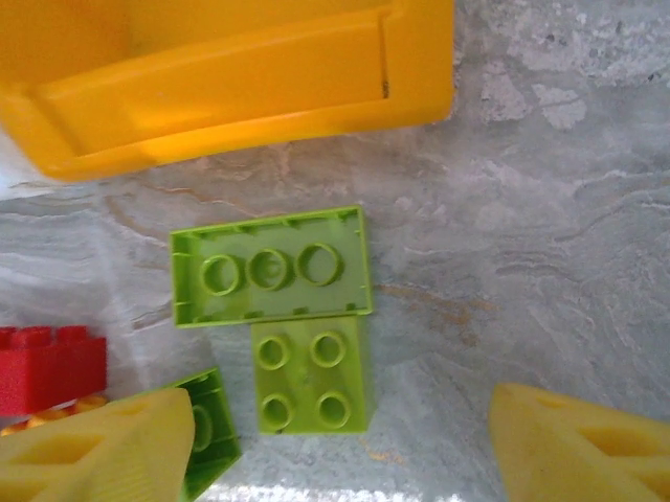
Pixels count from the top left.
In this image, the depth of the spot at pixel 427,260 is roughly 13 cm.
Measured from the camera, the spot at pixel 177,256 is 13 cm away.
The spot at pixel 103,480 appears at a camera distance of 6 cm.
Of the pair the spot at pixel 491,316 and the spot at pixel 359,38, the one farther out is the spot at pixel 491,316.
